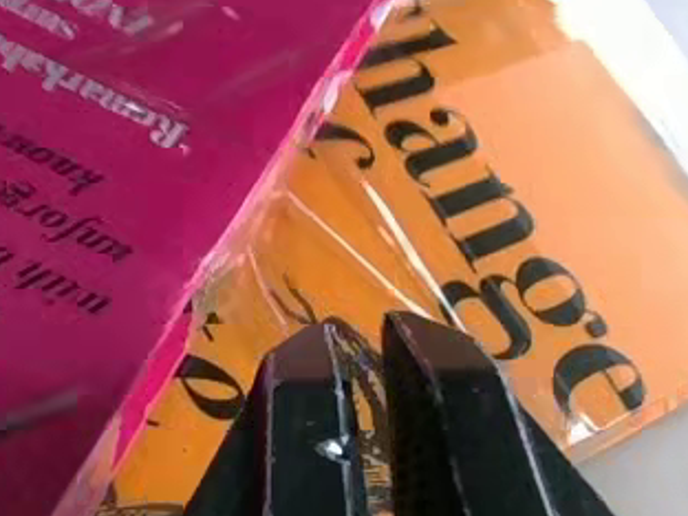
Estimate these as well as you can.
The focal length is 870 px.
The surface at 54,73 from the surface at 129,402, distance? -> 4.5 centimetres
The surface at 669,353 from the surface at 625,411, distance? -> 1.5 centimetres
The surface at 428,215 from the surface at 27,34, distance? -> 7.0 centimetres
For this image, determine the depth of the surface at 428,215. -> 14.7 centimetres
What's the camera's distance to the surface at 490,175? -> 15.5 centimetres
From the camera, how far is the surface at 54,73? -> 11.0 centimetres
